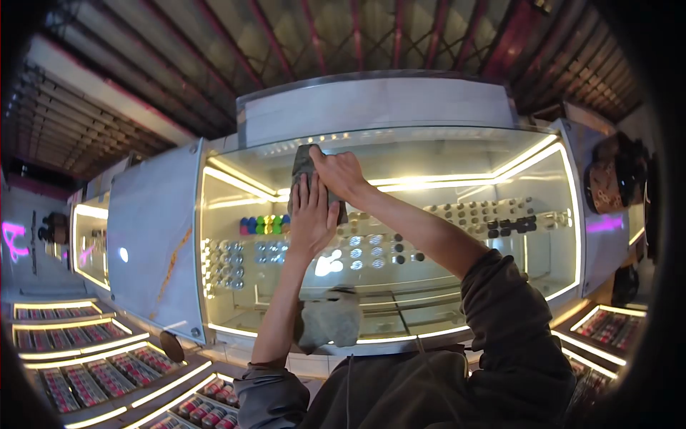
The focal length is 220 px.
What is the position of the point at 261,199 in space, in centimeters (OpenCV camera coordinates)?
(-28.1, -4.3, 95.7)

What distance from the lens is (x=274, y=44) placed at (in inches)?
28.65

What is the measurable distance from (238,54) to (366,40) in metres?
0.553

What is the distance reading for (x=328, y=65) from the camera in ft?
2.807

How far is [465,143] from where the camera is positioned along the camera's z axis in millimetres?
846

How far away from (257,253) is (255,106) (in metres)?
0.559

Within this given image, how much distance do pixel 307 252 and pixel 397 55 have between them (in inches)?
34.77

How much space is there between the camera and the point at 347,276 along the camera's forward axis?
35.37 inches

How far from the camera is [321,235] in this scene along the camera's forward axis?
1.338ft

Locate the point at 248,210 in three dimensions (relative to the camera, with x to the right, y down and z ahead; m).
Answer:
(-0.297, 0.008, 0.826)

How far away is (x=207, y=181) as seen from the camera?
749 millimetres

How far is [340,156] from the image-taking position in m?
0.398

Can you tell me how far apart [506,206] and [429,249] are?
55.7 centimetres

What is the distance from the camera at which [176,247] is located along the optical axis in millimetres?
467

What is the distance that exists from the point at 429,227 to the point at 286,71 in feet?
3.063

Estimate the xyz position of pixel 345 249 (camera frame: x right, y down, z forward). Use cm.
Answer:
(5.9, 11.1, 59.3)

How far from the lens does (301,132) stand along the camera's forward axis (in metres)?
0.740
